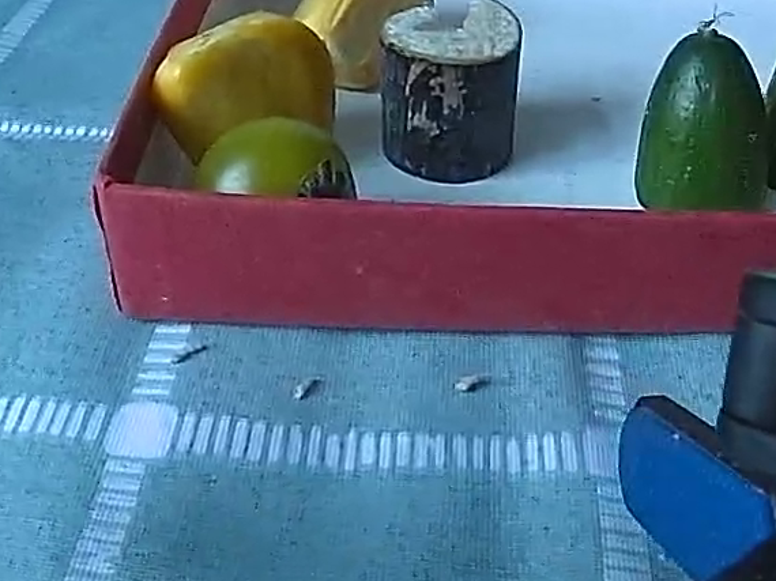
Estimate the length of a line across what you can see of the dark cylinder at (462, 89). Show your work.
Actual size ≈ 3.3 cm
Endpoints: (381, 89), (518, 89)
Size in pixels = 518 - 381 = 137 px
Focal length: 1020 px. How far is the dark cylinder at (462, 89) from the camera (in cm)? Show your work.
Depth = focal length * actual size / size in pixels = 1020 * 3.3 / 137 = 24.6 cm
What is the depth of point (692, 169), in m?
0.223
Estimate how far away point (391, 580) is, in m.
0.157
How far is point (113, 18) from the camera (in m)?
0.350
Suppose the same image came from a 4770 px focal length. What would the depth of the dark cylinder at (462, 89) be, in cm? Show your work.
Depth = focal length * actual size / size in pixels = 4770 * 3.3 / 137 = 114.9 cm
